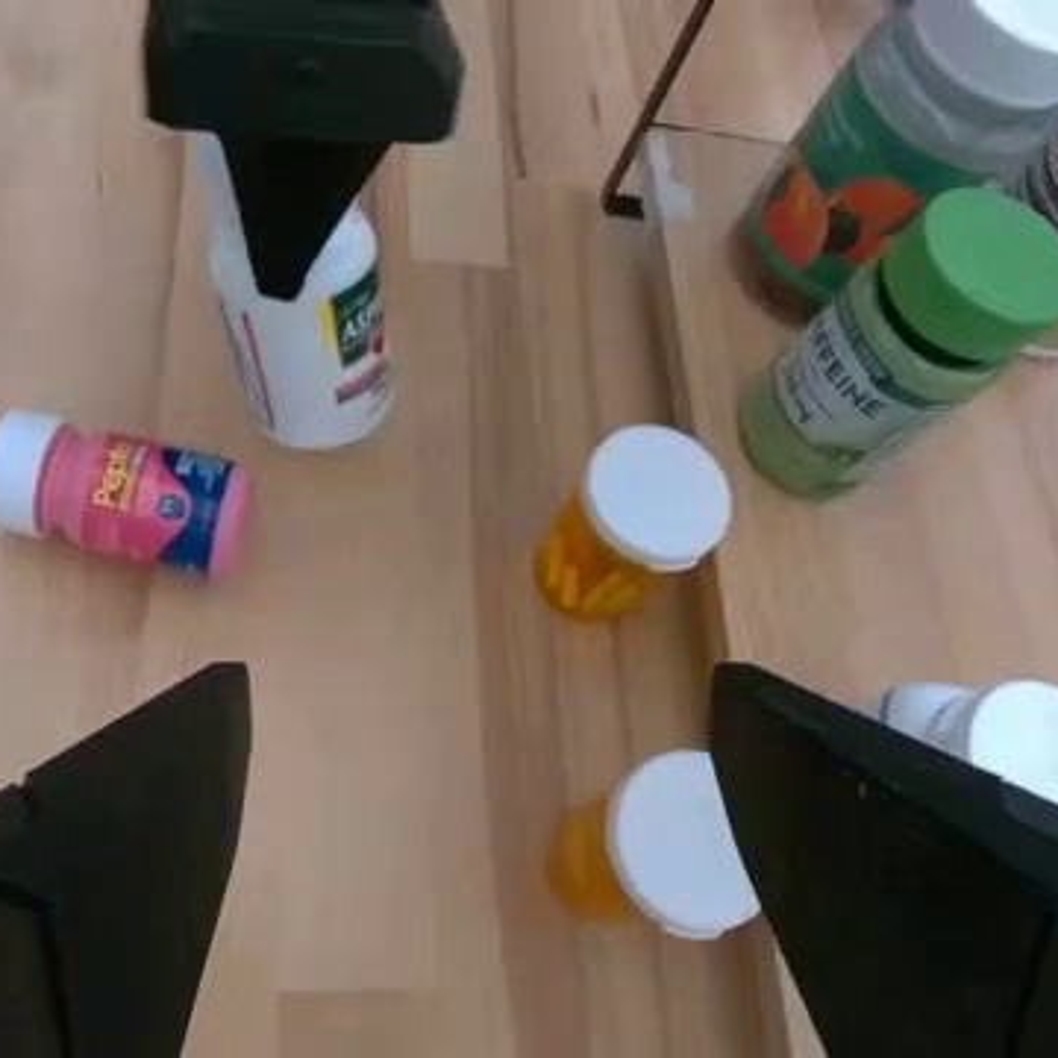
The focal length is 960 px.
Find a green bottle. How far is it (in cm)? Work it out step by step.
Location: (915, 339)
Endpoints: (847, 287), (959, 404)
Span in the image = √((959 - 847)² + (404 - 287)²) = 162 px
Real span ≈ 4.4 cm
Distance = focal length · real span / span in the image = 960 · 4.4 / 162 = 26.1 cm
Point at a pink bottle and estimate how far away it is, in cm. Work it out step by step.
Location: (145, 501)
Endpoints: (101, 550), (128, 436)
Span in the image = √((128 - 101)² + (550 - 436)²) = 117 px
Real span ≈ 3.6 cm
Distance = focal length · real span / span in the image = 960 · 3.6 / 117 = 29.5 cm
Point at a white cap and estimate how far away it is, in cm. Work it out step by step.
Location: (659, 504)
Endpoints: (589, 462), (723, 529)
Span in the image = √((723 - 589)² + (529 - 462)²) = 150 px
Real span ≈ 4.4 cm
Distance = focal length · real span / span in the image = 960 · 4.4 / 150 = 28.2 cm
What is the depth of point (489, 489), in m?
0.347
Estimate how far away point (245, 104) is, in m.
0.165
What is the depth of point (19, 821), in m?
0.067
